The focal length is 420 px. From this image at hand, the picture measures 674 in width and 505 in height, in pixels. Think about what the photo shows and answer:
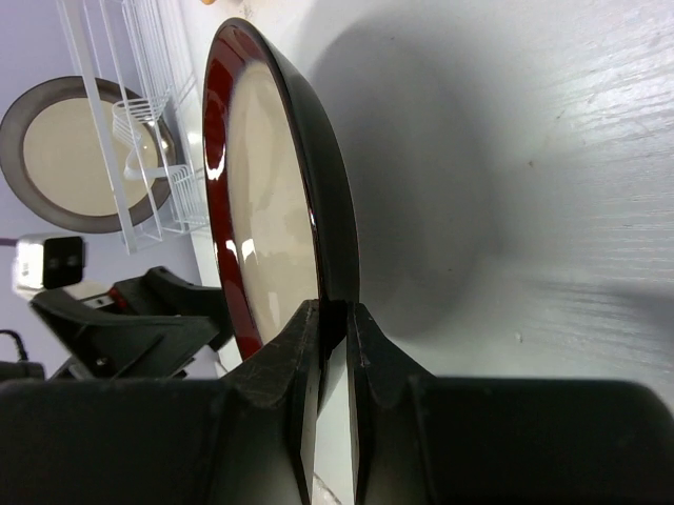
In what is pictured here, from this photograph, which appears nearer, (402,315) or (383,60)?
(383,60)

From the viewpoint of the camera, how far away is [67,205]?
0.59 meters

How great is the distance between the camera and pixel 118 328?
274mm

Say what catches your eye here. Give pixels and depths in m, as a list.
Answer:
- plate [263, 179]: 0.248 m

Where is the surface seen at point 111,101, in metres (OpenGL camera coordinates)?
(-0.322, 0.217, -0.596)

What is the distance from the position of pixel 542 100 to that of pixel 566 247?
1.95 inches

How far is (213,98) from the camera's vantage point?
25.6 cm

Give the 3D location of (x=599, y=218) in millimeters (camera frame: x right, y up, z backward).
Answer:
(83, 10, -128)

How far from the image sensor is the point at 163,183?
0.64m

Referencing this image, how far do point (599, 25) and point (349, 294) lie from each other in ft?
0.35

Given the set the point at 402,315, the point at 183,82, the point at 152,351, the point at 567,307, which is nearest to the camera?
the point at 567,307

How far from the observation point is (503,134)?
0.15 m

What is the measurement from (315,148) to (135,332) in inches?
8.14

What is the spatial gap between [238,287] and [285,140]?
0.13 metres

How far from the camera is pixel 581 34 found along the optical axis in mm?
120

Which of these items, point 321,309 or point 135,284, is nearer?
point 321,309

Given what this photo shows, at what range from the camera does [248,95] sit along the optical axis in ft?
0.77

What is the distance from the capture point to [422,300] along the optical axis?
0.21m
